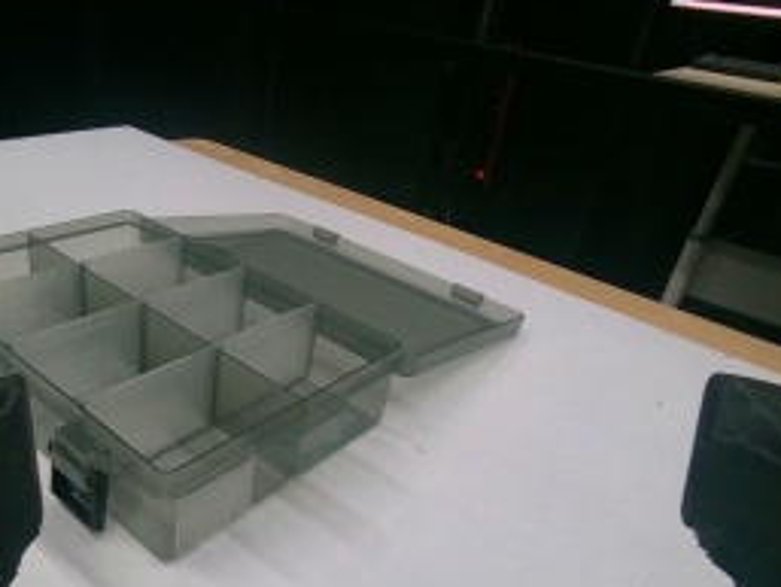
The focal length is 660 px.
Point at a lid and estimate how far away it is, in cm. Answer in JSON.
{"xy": [433, 314], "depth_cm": 39.6}
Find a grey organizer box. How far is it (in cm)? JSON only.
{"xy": [71, 302], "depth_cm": 32.0}
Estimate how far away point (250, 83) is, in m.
1.48
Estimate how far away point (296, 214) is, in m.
0.54
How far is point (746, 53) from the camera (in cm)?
141.3
